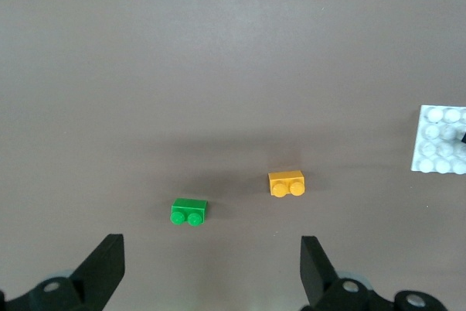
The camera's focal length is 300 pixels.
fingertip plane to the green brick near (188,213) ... 38 cm
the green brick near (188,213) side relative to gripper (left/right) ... Left
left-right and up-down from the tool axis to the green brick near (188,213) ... Left: 7 cm, down: 13 cm
